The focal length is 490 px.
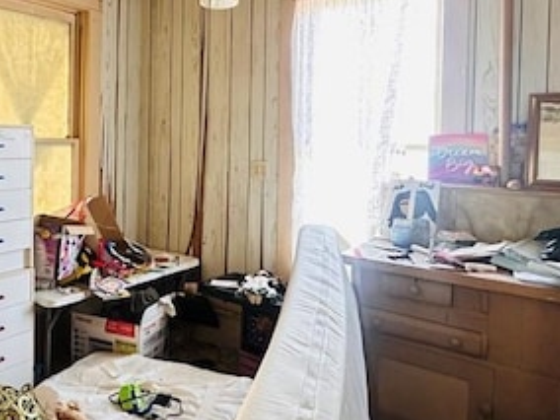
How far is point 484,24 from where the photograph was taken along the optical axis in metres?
2.40

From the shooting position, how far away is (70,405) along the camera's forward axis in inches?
64.4

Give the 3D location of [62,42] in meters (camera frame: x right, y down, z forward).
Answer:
(-1.40, -1.07, 2.82)

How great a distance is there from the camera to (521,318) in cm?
199

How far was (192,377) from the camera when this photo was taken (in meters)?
1.98

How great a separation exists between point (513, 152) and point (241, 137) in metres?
1.41

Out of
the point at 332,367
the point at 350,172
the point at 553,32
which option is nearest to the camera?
the point at 332,367

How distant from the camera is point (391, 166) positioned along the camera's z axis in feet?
8.68

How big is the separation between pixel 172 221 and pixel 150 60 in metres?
1.16

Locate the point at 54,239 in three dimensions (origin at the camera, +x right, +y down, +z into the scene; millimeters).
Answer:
(-1188, 151, 2396)

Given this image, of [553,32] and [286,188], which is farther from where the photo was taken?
[286,188]

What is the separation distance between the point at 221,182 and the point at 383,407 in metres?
1.54

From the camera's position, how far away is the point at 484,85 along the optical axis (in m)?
2.43

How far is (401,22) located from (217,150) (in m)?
1.29

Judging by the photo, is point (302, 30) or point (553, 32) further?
point (302, 30)

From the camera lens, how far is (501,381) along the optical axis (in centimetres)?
205

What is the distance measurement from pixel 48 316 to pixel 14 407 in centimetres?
123

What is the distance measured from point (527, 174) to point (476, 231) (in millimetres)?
316

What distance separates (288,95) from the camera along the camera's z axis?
9.38 feet

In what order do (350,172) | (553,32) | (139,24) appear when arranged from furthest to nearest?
1. (139,24)
2. (350,172)
3. (553,32)

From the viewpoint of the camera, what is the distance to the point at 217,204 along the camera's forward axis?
126 inches

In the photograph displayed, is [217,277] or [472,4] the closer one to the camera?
[472,4]

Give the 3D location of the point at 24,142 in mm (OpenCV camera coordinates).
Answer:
(-1212, -317, 2098)
